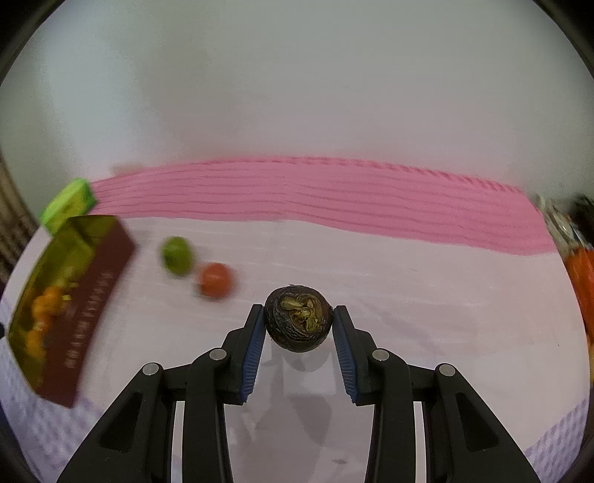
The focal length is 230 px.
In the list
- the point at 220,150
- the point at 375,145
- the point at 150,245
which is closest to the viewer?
the point at 150,245

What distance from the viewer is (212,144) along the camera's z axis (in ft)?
1.125

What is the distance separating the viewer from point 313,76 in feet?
0.819

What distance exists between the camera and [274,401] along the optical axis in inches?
5.39

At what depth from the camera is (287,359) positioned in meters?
0.158

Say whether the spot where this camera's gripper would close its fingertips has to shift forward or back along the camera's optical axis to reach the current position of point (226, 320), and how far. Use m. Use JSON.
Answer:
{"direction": "forward", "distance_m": 0.050}

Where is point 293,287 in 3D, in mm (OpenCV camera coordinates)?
(-3, 19, 122)

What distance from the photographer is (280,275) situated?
20.7cm

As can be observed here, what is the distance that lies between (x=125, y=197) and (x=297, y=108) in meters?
0.336

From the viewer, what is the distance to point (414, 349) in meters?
0.158

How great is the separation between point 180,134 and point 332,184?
28.0cm

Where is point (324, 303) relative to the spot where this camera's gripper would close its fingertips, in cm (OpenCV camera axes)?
(1.2, -0.9, -1.3)

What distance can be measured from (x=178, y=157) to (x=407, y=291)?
0.425 meters

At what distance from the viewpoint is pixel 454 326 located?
16.6 cm

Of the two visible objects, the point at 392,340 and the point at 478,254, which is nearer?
the point at 392,340

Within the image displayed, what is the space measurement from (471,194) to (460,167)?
0.210 ft

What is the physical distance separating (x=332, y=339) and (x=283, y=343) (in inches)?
2.78

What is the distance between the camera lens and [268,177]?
0.316 meters

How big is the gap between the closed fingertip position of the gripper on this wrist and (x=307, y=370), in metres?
0.057

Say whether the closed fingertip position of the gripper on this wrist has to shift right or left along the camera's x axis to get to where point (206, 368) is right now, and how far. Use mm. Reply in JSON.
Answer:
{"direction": "left", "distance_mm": 33}

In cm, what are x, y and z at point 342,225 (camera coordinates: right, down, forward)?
(4.9, -2.8, 24.9)

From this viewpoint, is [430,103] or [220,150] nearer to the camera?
[430,103]

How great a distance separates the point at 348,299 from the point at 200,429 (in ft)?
0.537

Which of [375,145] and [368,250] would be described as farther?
[375,145]

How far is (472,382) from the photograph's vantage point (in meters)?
0.129

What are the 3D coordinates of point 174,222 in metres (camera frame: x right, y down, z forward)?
(-0.161, -0.037, 0.264)

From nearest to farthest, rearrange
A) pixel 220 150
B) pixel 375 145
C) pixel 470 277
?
1. pixel 470 277
2. pixel 375 145
3. pixel 220 150
